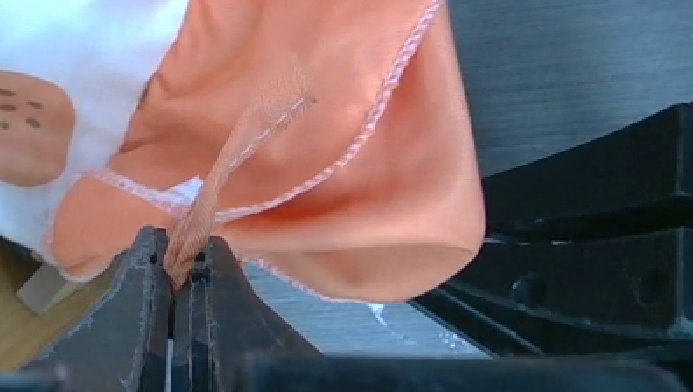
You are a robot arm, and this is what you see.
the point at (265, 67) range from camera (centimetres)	18
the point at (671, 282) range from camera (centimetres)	17
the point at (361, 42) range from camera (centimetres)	18
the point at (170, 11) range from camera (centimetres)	19
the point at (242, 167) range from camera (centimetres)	17
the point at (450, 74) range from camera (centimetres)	18
